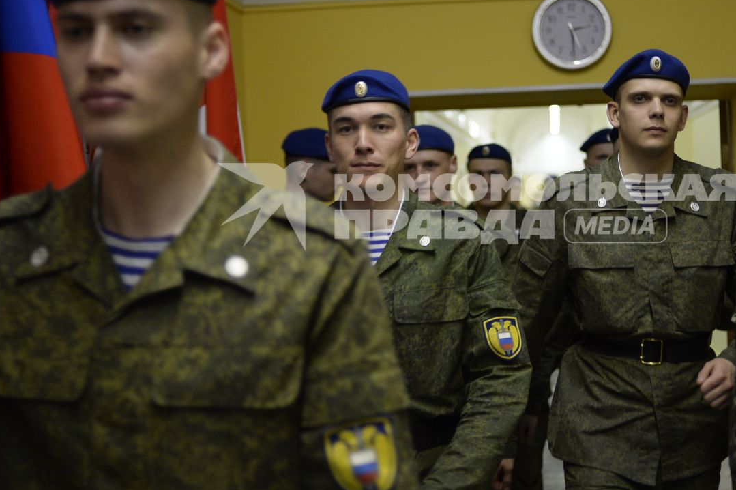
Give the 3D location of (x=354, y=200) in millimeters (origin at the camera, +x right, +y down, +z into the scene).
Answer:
(-33, -115, 2375)

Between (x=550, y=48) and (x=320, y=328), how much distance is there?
4.94 m

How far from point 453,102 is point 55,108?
4008 millimetres

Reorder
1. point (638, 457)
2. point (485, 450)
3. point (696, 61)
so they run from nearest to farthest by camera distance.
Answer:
point (485, 450) < point (638, 457) < point (696, 61)

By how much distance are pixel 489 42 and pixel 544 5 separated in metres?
0.43

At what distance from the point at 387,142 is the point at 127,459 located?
4.60ft

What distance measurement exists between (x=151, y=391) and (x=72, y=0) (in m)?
0.49

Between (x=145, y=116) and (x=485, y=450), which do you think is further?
(x=485, y=450)

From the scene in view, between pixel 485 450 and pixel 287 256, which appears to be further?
pixel 485 450

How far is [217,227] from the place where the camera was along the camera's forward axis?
3.97ft

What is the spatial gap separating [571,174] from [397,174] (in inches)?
31.3

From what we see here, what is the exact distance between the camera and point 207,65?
1222mm

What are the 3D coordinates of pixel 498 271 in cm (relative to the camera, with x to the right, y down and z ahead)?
(34, 7, 231)

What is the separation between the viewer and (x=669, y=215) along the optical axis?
2.68m

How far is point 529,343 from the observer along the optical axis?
2850 mm

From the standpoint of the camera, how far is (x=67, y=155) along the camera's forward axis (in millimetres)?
2316

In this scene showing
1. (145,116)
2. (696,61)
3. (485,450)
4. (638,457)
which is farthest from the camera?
(696,61)

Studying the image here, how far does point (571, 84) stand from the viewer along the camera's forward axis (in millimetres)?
5757

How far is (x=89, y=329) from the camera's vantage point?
1.18 metres

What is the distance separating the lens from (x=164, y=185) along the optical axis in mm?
1232

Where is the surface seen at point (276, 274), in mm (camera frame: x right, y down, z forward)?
(-114, 37, 1176)

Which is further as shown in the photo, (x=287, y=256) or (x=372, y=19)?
(x=372, y=19)

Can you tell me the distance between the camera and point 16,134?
2310mm
